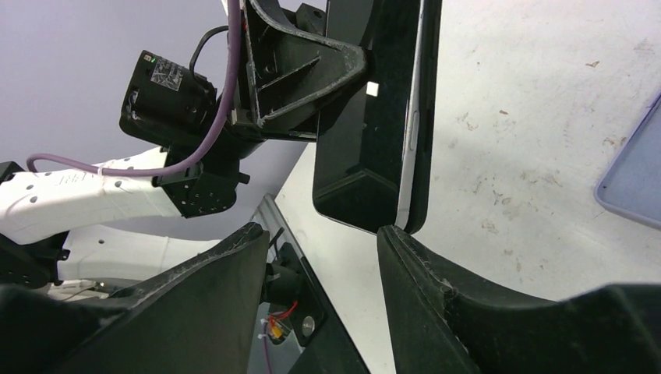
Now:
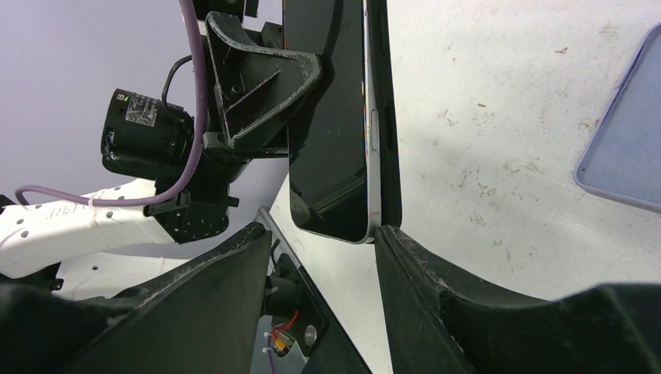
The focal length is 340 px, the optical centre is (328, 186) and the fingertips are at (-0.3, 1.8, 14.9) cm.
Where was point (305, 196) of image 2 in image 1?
[330, 184]
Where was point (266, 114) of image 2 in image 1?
[302, 99]
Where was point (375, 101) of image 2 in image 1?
[418, 103]
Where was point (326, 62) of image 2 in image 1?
[371, 57]
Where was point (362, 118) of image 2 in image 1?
[404, 117]
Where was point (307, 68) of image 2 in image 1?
[351, 61]
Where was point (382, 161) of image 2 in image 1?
[417, 161]
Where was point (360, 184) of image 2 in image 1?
[392, 180]
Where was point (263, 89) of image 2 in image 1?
[299, 73]
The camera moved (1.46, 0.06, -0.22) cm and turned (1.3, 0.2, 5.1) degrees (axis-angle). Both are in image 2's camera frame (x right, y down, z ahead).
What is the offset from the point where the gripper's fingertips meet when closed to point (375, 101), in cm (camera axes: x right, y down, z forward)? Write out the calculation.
Match in image 1: (418, 103)
Lens distortion: small
Corrected for the turn = (418, 103) rotated by (-1.3, -0.2, -5.1) degrees = (409, 104)
Disparity in x = 409 - 375 = 34 px
Pixels from centre = 409 - 328 = 81 px
Depth = (focal length * move right - pixels from centre * move ahead) / disparity = (340 * 1.46 - 81 * (-0.22)) / 34 = (496.4 - (-17.82)) / 34 = 514.22 / 34 = 15.1 cm
Right of the camera = (x - centre x) * depth / focal length = (375 - 328) * 15.1 / 340 = 2.1 cm
Down from the camera = (y - centre y) * depth / focal length = (101 - 186) * 15.1 / 340 = -3.8 cm
From the fingertips = (right, down, depth) - fingertips = (2.1, -3.8, 15.1) - (-0.3, 1.8, 14.9) = (2.4, -5.6, 0.2) cm
Between the fingers? no
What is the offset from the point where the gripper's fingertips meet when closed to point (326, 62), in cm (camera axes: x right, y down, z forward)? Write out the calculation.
Match in image 1: (371, 57)
Lens distortion: small
Corrected for the turn = (371, 57) rotated by (-1.3, -0.2, -5.1) degrees = (358, 63)
Disparity in x = 358 - 326 = 32 px
Pixels from centre = 358 - 328 = 30 px
Depth = (focal length * move right - pixels from centre * move ahead) / disparity = (340 * 1.46 - 30 * (-0.22)) / 32 = (496.4 - (-6.6)) / 32 = 503 / 32 = 15.7 cm
Right of the camera = (x - centre x) * depth / focal length = (326 - 328) * 15.7 / 340 = -0.1 cm
Down from the camera = (y - centre y) * depth / focal length = (62 - 186) * 15.7 / 340 = -5.7 cm
From the fingertips = (right, down, depth) - fingertips = (-0.1, -5.7, 15.7) - (-0.3, 1.8, 14.9) = (0.2, -7.5, 0.8) cm
Between the fingers? no
